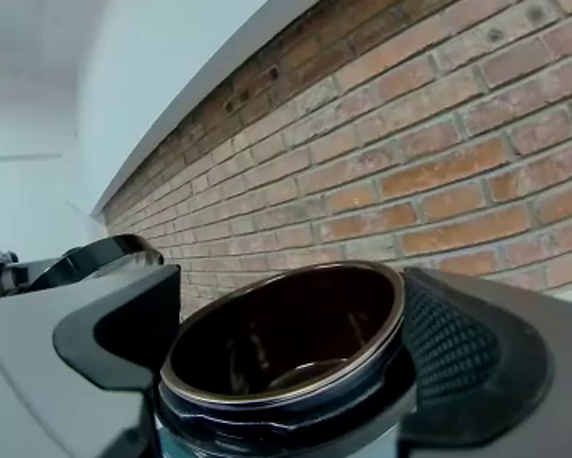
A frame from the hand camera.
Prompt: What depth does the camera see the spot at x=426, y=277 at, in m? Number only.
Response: 0.076

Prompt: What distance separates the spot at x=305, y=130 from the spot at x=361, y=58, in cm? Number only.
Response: 20.0

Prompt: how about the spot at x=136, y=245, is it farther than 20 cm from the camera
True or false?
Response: True

